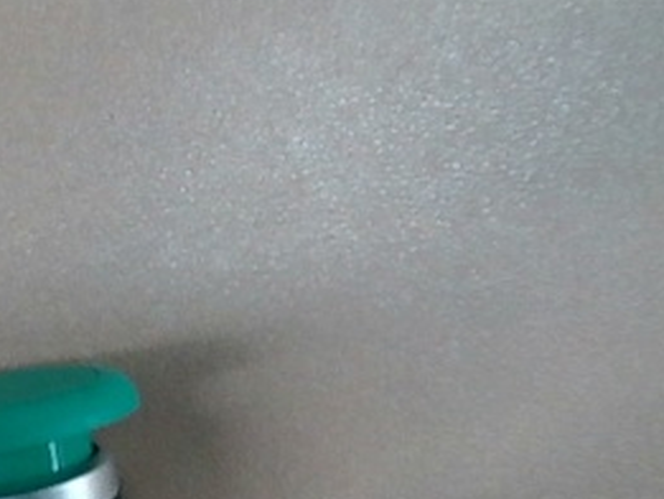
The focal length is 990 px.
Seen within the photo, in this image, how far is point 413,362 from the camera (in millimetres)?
164

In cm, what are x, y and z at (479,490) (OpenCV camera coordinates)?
(2.4, 3.9, 16.5)

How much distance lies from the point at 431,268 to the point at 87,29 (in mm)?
67

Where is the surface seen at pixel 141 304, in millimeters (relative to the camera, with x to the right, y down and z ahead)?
(-31, 9, 156)

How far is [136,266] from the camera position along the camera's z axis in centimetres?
15.6

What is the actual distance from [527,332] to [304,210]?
0.136 ft

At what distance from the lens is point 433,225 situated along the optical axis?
0.17 metres

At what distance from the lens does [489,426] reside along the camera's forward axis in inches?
6.52

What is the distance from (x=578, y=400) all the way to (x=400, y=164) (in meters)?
0.05

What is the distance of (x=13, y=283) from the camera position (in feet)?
0.50

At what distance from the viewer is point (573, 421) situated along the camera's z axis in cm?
16.8

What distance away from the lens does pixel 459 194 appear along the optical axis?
0.17 meters

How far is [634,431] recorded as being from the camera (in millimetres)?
170

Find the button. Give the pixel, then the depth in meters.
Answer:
(8, 464), 0.132 meters

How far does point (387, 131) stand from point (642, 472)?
70mm
